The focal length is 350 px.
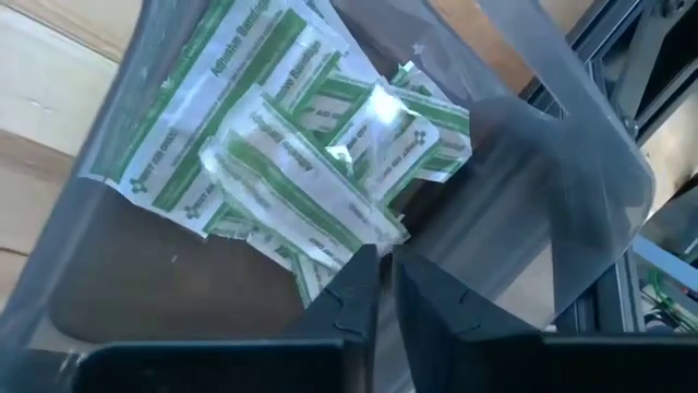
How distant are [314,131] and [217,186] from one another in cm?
4.2

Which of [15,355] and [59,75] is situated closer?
[59,75]

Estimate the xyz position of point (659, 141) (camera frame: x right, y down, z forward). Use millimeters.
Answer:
(193, -35, 223)

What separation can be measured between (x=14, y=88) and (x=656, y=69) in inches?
10.31

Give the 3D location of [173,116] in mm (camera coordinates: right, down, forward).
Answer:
(-65, -28, 123)

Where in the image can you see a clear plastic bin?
[590, 187]

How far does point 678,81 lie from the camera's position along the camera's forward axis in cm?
17.3

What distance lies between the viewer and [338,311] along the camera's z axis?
64 mm

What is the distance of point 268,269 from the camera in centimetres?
17.5

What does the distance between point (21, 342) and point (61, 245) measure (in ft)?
0.177

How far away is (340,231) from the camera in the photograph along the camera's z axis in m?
0.145

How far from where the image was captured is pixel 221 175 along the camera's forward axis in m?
0.128

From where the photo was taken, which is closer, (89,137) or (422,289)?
(422,289)

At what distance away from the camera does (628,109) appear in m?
0.136

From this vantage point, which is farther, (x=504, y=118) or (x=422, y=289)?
(x=504, y=118)

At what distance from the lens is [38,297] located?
0.472ft

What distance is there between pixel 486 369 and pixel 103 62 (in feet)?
0.464

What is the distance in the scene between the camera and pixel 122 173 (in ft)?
0.419
